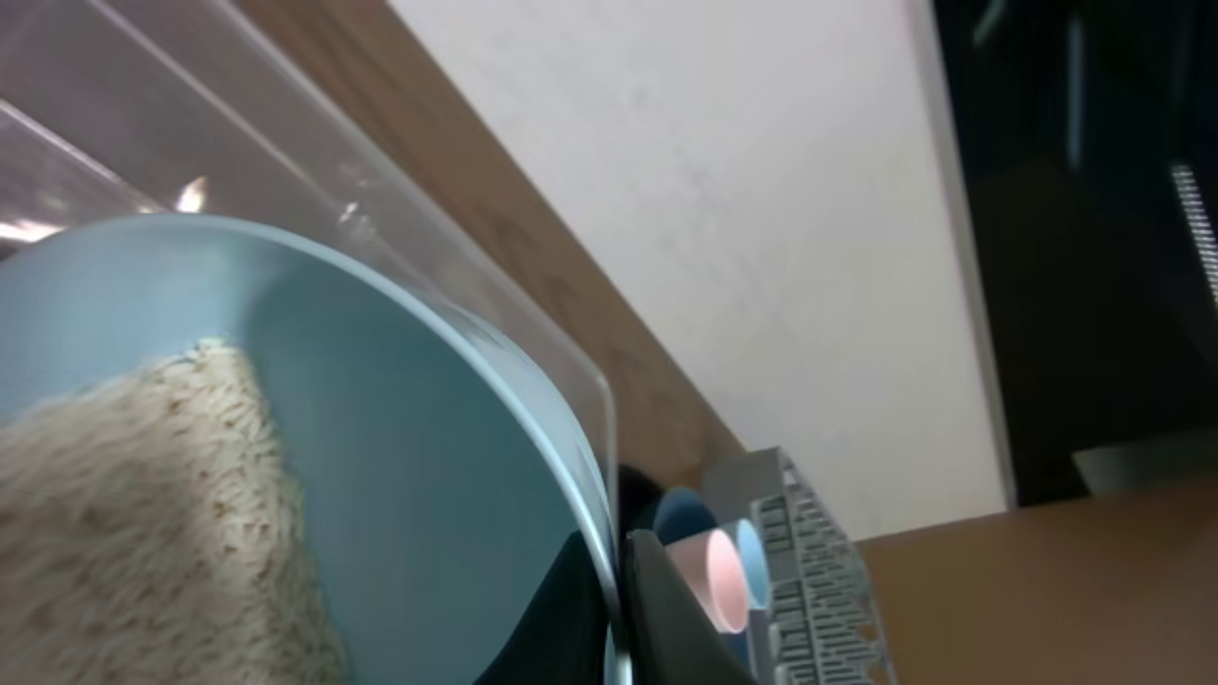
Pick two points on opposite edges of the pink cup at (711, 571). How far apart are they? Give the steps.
Real span ≈ 8.1 cm
Endpoints: (695, 538), (741, 630)
Apparent span = √((741 - 695)² + (630 - 538)²) = 103 px
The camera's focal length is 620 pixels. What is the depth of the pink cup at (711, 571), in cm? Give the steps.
Distance = focal length · real span / apparent span = 620 · 8.1 / 103 = 48.8 cm
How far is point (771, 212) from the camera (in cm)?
61.9
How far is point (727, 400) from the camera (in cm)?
86.8
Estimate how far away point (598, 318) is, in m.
0.640
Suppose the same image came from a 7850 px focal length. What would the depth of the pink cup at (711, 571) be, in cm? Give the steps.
Distance = focal length · real span / apparent span = 7850 · 8.1 / 103 = 617.3 cm
